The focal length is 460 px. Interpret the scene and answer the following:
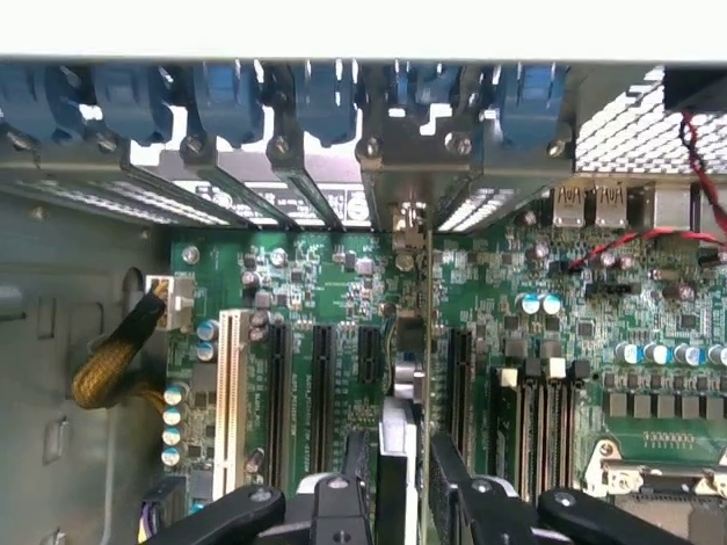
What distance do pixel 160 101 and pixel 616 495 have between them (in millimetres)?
231

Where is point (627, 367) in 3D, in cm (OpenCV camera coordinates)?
(12.0, 4.3, 20.5)

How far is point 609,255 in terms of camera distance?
0.644 feet

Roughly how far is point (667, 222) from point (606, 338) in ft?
0.19

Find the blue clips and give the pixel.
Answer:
[331, 101]

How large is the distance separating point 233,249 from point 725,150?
0.19 metres

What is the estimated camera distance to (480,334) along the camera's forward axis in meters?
0.21

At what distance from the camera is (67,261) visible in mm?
158

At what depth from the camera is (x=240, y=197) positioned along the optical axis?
0.478ft

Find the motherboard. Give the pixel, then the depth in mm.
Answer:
[306,288], 213 mm

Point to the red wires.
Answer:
[654, 233]

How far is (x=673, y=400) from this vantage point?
19.7cm

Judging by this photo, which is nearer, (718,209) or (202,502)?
(718,209)

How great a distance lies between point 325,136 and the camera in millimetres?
95

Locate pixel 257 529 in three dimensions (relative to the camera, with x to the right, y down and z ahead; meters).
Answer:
(-0.020, 0.048, 0.083)

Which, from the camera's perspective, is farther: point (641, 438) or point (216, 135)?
point (641, 438)

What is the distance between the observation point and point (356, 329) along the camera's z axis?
0.694 feet

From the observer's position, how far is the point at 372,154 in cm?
10.2

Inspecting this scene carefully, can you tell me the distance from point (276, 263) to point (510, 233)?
0.11m

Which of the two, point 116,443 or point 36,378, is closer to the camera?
point 36,378
